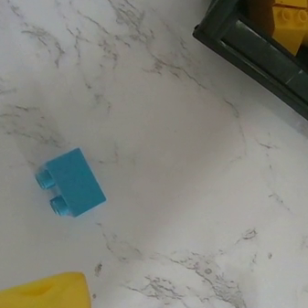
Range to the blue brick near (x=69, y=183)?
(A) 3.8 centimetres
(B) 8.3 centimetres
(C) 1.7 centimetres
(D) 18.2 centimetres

D

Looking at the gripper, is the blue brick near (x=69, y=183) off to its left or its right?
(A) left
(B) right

A

